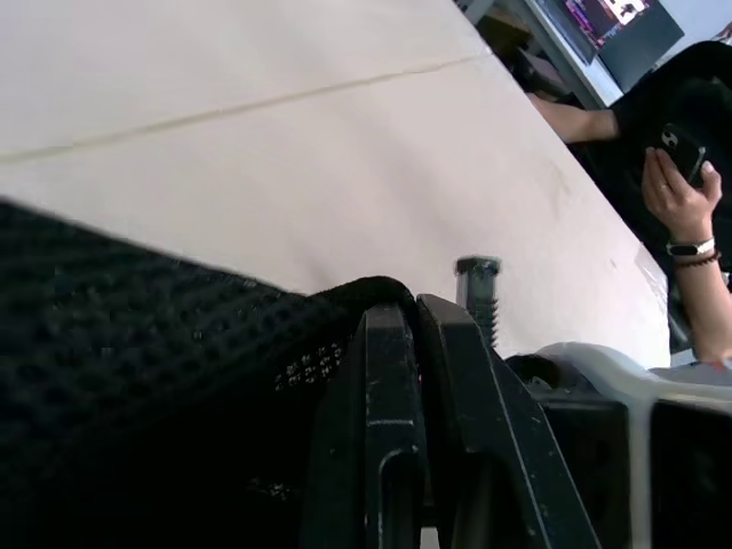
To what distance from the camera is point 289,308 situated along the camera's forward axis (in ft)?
0.325

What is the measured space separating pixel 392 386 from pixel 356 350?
0.011 m

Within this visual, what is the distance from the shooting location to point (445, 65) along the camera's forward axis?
0.465 meters

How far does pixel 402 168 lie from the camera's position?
315 millimetres

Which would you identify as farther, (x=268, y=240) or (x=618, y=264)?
(x=618, y=264)

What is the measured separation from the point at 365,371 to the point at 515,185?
0.406 m

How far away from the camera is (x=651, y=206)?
25.41 inches

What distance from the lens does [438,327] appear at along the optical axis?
0.250 ft

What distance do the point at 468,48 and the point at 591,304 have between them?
33.4 centimetres

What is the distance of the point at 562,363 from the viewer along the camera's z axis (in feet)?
0.426

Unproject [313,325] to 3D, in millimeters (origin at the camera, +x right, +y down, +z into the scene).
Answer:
(-11, 11, 97)

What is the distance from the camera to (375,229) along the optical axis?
26.6 cm

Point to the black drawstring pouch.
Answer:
[138,376]

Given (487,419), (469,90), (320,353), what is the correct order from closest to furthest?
(487,419) < (320,353) < (469,90)

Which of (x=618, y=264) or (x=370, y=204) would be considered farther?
(x=618, y=264)

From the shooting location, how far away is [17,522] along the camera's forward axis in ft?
0.347

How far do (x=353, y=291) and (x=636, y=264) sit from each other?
2.118 feet

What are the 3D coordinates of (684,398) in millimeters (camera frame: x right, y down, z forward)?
(76, 29, 106)
